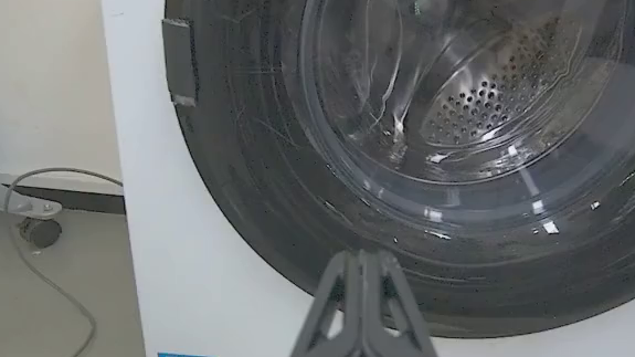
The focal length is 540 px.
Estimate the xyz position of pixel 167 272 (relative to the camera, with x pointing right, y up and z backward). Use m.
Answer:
(-0.149, -0.095, -0.552)

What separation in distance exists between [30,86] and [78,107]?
9.0 centimetres

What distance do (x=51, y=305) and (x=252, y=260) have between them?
525mm

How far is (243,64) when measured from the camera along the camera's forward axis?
0.436 meters

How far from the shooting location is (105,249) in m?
1.049

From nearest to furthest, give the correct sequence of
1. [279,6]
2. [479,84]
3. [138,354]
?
[279,6], [479,84], [138,354]

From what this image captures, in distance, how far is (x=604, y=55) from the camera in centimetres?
44.8

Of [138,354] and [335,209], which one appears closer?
[335,209]

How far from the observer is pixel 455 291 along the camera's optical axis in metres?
0.486

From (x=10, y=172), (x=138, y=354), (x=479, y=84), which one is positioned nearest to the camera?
(x=479, y=84)

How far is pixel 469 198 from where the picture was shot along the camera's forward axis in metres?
0.518

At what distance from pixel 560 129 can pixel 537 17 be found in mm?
104

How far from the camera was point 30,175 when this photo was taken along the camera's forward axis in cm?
113.6

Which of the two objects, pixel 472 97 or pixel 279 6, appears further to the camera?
pixel 472 97

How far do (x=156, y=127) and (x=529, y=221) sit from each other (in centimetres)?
34.4

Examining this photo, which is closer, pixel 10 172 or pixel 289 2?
pixel 289 2

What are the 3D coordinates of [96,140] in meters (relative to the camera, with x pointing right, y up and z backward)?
(-0.424, 0.069, -1.108)

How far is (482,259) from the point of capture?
0.482 metres

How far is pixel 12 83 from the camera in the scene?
3.517 ft

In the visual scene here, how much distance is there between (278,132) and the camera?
46.3cm

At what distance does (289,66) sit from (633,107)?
0.978ft

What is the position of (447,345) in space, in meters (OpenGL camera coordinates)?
(0.139, -0.180, -0.559)

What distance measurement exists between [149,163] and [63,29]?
64.6 cm
